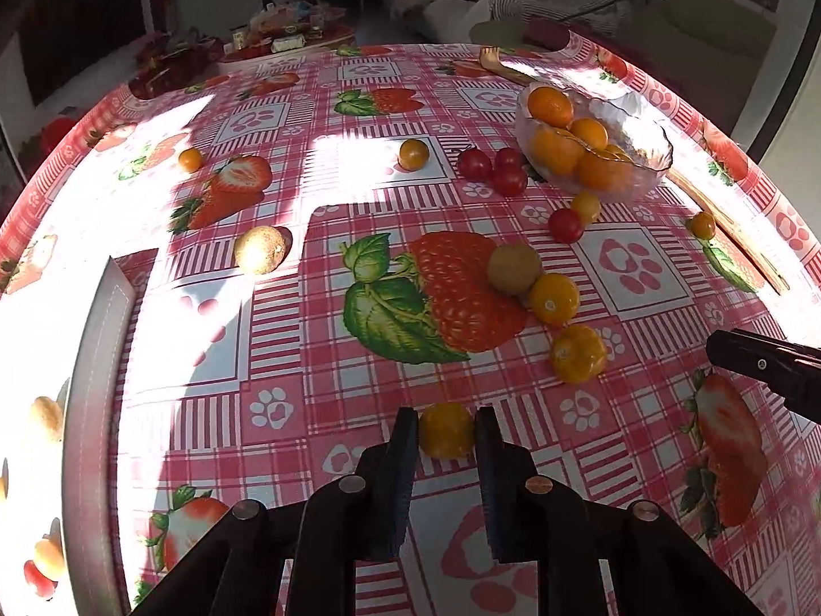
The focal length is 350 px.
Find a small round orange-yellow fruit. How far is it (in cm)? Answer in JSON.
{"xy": [444, 425], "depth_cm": 11.5}
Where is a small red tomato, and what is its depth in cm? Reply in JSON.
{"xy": [564, 225], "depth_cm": 18.2}
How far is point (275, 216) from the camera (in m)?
0.19
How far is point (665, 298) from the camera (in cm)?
18.1
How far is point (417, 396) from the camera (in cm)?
13.8
